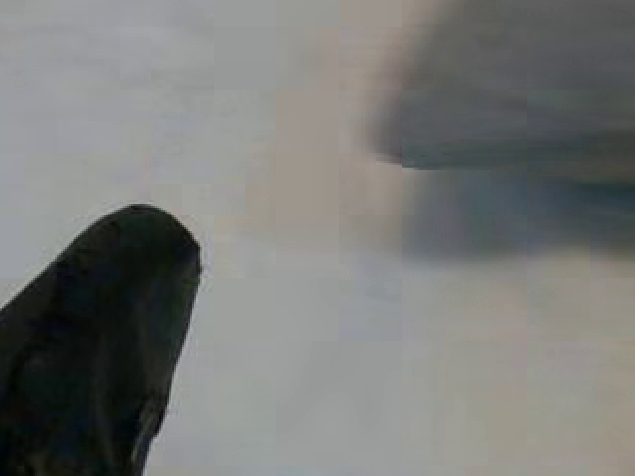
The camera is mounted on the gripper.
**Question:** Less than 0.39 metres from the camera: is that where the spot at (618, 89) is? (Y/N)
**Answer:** Y

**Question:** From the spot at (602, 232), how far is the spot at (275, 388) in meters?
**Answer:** ~0.115 metres

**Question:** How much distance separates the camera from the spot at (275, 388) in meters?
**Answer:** ~0.246 metres

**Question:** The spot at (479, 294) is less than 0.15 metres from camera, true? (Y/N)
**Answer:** N

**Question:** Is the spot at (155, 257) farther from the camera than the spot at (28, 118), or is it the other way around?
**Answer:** The spot at (28, 118)

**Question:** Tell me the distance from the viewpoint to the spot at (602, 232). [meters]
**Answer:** ~0.249 metres

